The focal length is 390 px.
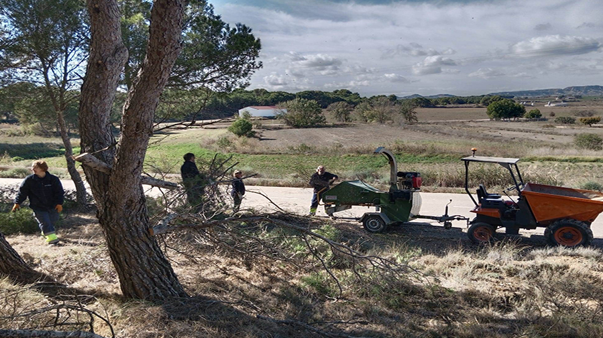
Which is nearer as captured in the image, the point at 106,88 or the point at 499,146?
the point at 106,88

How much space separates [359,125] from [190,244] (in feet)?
185

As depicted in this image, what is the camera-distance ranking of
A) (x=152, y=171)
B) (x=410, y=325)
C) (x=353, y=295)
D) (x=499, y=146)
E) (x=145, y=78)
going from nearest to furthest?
(x=145, y=78) → (x=410, y=325) → (x=353, y=295) → (x=152, y=171) → (x=499, y=146)

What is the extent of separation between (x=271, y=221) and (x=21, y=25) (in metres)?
8.46

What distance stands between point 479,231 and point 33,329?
23.8ft

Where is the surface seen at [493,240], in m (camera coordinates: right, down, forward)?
(3.72, 1.38, 7.66)

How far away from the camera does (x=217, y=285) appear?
489 cm

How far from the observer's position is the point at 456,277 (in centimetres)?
551

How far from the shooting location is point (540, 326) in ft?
13.3

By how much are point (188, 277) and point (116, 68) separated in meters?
2.77

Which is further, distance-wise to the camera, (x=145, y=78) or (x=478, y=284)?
(x=478, y=284)

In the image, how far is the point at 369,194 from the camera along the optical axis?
846cm

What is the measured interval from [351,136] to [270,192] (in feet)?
98.2

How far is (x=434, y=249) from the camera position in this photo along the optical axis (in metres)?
7.48

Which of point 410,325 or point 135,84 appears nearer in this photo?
point 135,84

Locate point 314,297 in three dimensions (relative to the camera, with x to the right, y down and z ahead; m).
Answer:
(0.15, 1.56, 4.80)

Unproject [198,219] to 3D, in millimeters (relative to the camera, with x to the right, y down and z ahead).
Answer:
(-1157, 571, 4454)

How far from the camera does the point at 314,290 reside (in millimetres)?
4954

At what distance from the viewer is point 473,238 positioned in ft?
25.3

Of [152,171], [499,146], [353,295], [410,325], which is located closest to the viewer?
[410,325]

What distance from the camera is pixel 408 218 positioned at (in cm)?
826

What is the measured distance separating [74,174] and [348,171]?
11989mm

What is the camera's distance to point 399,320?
168 inches
